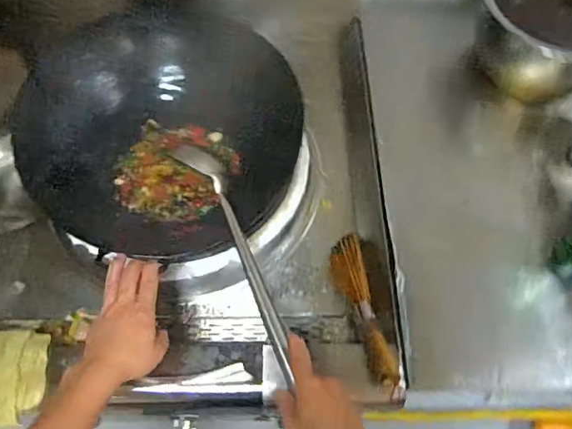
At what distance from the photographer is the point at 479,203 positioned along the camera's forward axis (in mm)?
1169

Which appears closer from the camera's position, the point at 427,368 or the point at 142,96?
the point at 142,96

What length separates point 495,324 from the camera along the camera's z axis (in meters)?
1.211

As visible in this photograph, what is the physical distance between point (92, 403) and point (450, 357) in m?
1.062

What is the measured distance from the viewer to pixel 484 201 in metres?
1.152

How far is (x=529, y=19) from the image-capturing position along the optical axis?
88.6 centimetres

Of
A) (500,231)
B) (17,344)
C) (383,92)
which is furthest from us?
(383,92)

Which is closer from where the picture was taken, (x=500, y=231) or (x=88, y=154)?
(x=88, y=154)

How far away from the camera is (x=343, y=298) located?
763 millimetres

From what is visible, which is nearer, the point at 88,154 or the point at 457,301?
the point at 88,154

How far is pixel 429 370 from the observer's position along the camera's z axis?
4.396 feet

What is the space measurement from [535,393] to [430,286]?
352 millimetres

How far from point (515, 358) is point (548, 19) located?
779 mm

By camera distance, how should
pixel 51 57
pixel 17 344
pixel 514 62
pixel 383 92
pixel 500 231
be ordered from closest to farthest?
pixel 17 344 → pixel 51 57 → pixel 514 62 → pixel 500 231 → pixel 383 92

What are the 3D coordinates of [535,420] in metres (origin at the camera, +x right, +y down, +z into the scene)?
(0.637, 0.525, 1.287)

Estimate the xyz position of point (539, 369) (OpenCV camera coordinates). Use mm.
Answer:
(612, 373, 1215)

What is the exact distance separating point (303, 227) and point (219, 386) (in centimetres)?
30.0

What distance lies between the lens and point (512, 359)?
1227 millimetres

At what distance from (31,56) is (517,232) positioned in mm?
1011

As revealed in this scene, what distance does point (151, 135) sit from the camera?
862mm

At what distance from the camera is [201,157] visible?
693 millimetres

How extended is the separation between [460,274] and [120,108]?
895 millimetres

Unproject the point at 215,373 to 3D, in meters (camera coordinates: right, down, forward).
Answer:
(-0.094, 0.211, 0.657)
